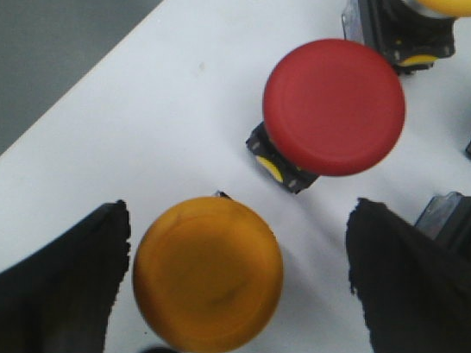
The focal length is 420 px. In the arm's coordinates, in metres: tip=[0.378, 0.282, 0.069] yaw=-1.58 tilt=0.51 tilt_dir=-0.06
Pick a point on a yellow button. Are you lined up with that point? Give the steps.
Yellow button: pixel (209, 264)
Where the gripper would land: (238, 255)
Error right in the picture ≈ -0.008 m
Error up in the picture ≈ -0.001 m
Picture right, in the arm's axes = (cos(yaw), sin(yaw)) = (cos(-1.58), sin(-1.58)) = (-0.009, -1.000)
Picture up, in the arm's axes = (-sin(yaw), cos(yaw)) = (1.000, -0.009)
Move = error right × picture right + error up × picture up = -0.008 × (-0.009, -1.000) + (-0.001) × (1.000, -0.009) = (-0.001, 0.008) m
Goal = tip + move = (0.378, 0.282) + (-0.001, 0.008) = (0.377, 0.290) m
Distance to move = √((-0.001)² + 0.008²) = 0.008 m
Lined up (within 0.02 m)? 0.008 < 0.02, so yes
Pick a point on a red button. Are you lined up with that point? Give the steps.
Red button: pixel (335, 108)
Where the gripper would land: (238, 255)
Error right in the picture ≈ 0.024 m
Error up in the picture ≈ 0.039 m
Picture right, in the arm's axes = (cos(yaw), sin(yaw)) = (cos(-1.58), sin(-1.58)) = (-0.009, -1.000)
Picture up, in the arm's axes = (-sin(yaw), cos(yaw)) = (1.000, -0.009)
Move = error right × picture right + error up × picture up = 0.024 × (-0.009, -1.000) + 0.039 × (1.000, -0.009) = (0.039, -0.024) m
Goal = tip + move = (0.378, 0.282) + (0.039, -0.024) = (0.417, 0.258) m
Distance to move = √(0.039² + (-0.024)²) = 0.046 m
Lined up (within 0.02 m)? 0.046 ≥ 0.02, so no
